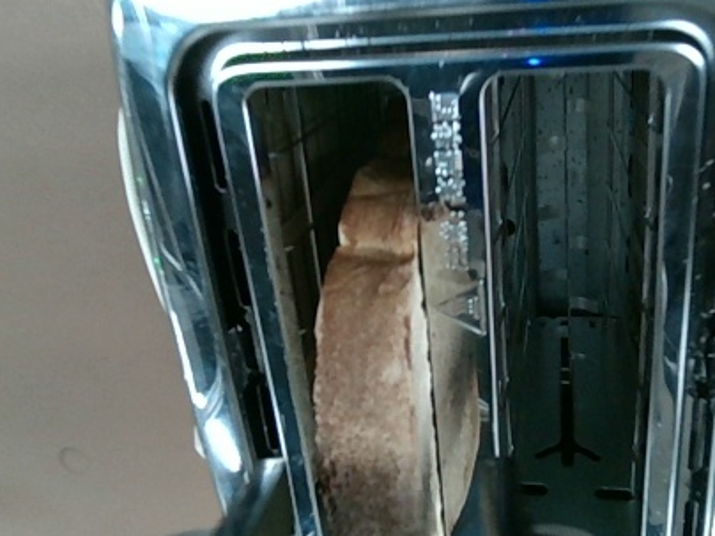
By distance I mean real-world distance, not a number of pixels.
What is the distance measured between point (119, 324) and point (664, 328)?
0.35m

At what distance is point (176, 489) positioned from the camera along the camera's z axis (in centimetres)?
47.3

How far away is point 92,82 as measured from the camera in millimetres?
361

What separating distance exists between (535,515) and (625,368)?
5.3 centimetres

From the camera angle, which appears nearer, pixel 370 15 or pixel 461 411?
pixel 370 15

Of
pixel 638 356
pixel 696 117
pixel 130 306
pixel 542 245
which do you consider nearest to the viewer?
pixel 696 117

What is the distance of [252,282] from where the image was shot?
0.17 meters

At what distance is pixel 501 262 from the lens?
6.11 inches

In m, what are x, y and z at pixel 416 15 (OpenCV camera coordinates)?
(0.011, -0.048, 0.128)

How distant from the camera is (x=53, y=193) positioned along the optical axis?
398 mm

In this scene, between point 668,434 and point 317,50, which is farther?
point 668,434

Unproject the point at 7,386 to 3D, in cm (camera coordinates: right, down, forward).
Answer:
(-22.5, 7.6, 47.2)

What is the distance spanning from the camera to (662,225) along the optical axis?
13.8 centimetres

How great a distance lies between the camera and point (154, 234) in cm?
16.9

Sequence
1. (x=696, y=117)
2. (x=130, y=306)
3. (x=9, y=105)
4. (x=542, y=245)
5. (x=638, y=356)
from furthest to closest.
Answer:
(x=130, y=306), (x=9, y=105), (x=542, y=245), (x=638, y=356), (x=696, y=117)

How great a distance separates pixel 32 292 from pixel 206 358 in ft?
0.98

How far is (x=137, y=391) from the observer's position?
444mm

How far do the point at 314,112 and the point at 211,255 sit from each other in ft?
0.14

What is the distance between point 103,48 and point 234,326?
0.774ft

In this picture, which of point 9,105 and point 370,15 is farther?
point 9,105

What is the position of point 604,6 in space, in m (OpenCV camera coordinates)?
(0.045, -0.048, 0.120)

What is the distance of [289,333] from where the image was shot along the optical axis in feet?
0.57

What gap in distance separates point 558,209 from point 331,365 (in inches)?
8.64
